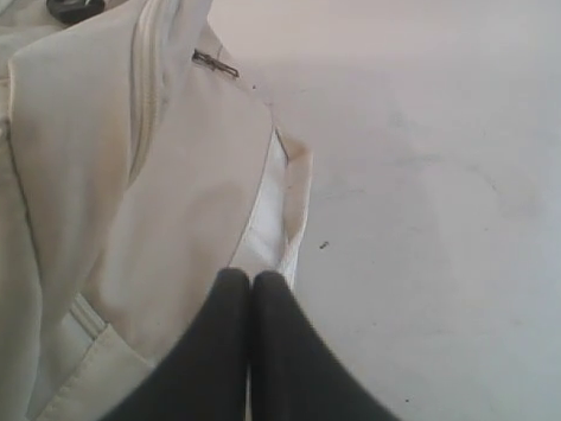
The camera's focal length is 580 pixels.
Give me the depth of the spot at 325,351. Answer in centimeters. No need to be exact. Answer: 9 centimeters, roughly.
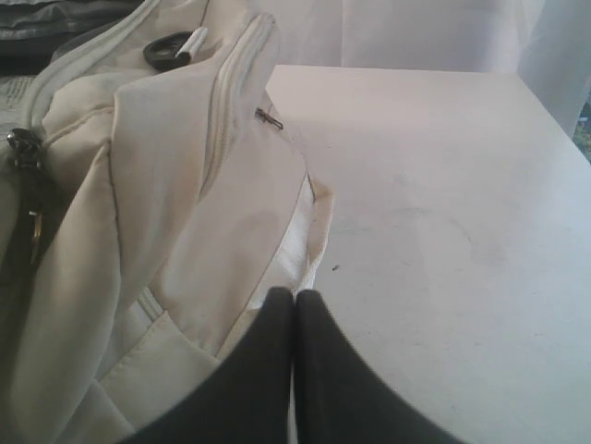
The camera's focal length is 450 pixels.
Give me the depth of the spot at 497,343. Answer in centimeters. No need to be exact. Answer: 31 centimeters, roughly.
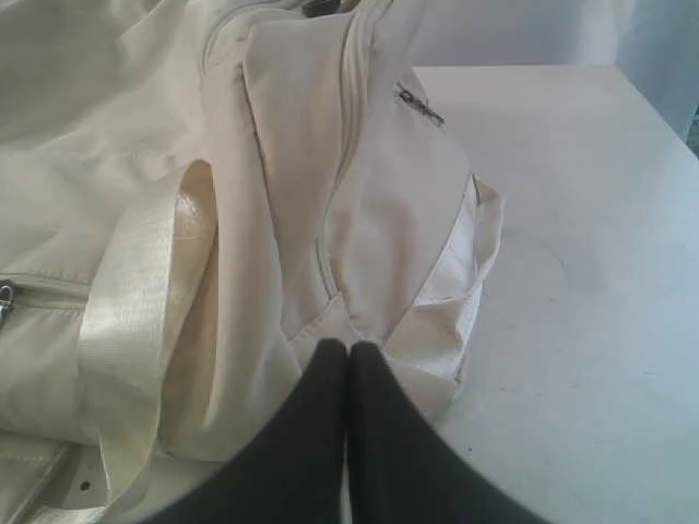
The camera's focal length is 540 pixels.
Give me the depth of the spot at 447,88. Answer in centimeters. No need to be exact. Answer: 64 centimeters, roughly.
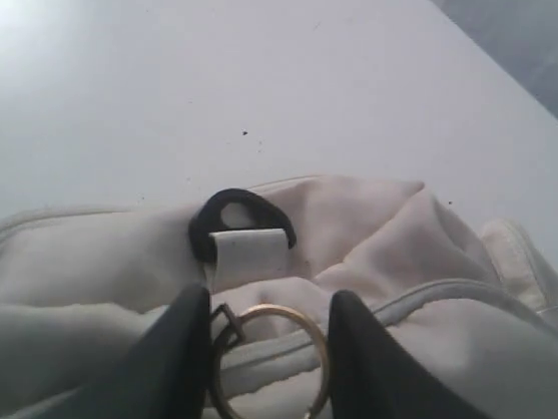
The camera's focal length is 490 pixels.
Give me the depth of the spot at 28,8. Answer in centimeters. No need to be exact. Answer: 45 centimeters, roughly.
